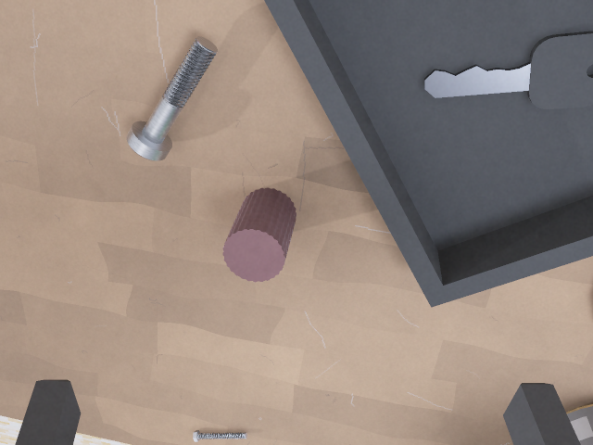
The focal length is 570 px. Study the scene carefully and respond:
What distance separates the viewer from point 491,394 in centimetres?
24.0

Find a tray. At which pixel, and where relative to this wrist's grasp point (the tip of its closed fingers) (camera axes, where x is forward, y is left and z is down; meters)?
[486,152], offset (0.076, -0.061, -0.055)

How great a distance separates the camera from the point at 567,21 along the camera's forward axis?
16.4 centimetres

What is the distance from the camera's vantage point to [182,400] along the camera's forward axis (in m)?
0.27

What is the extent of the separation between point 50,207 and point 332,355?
130 millimetres

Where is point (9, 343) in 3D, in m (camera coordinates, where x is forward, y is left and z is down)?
(0.265, 0.137, 0.058)

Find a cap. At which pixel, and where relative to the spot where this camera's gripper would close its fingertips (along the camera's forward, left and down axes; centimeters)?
[260,235], offset (7.1, 1.1, -2.9)

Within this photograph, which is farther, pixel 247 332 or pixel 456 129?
pixel 247 332

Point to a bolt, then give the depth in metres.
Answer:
(171, 104), 0.182 metres

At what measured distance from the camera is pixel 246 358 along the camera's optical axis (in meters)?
0.25

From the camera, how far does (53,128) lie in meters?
0.20

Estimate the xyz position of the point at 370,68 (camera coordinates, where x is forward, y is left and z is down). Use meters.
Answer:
(0.177, -0.022, -0.047)

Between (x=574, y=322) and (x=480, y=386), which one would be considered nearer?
(x=574, y=322)

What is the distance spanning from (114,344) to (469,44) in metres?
0.19

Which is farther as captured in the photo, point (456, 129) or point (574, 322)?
point (574, 322)

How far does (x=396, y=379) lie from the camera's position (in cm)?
24.3

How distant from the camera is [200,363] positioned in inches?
10.02

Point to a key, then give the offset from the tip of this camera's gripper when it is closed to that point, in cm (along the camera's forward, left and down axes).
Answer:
(540,76), offset (5.9, -7.0, -7.5)

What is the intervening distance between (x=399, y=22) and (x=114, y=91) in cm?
9.7

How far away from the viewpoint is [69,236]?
0.23 meters

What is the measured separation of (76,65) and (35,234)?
77mm
